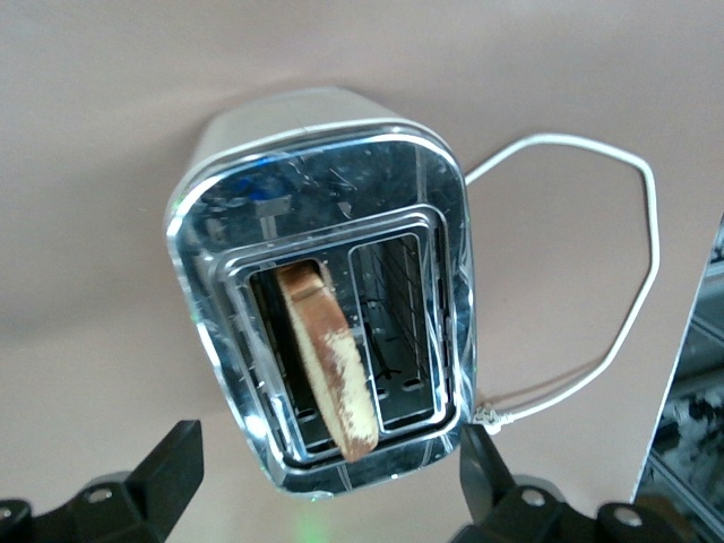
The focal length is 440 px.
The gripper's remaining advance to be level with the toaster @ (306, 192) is 1.8 inches.
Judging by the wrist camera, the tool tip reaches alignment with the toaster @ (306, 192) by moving up.
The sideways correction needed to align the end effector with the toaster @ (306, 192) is 0.6 inches to the left.
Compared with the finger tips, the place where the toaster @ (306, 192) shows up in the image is higher.
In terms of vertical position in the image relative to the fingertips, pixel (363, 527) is further down.
